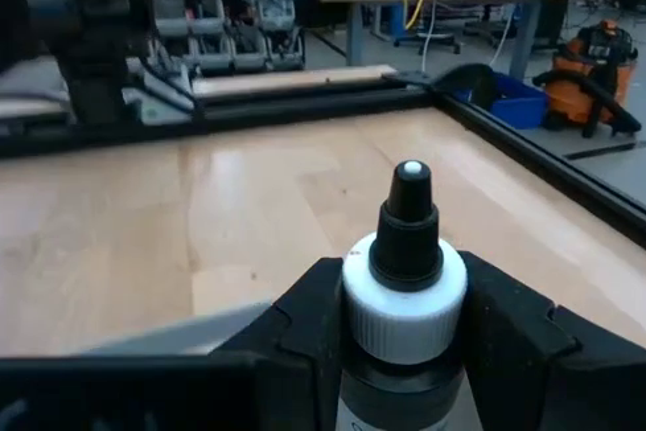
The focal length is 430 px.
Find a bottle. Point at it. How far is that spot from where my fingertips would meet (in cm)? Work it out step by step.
Where the fingertips would meet: at (399, 269), depth ≈ 10.9 cm
Bottle: at (403, 265), depth ≈ 8.2 cm
Forward = object depth − fingertip depth = 8.2 − 10.9 = -2.7 cm
Right of the fingertips ≈ -0.2 cm
Down from the fingertips ≈ -0.5 cm
Straight-line distance = √(forward² + right² + down²) = √((-2.7)² + (-0.2)² + (-0.5)²) = 2.8 cm
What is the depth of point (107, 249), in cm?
28.5
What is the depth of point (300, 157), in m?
0.403
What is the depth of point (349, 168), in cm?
38.8
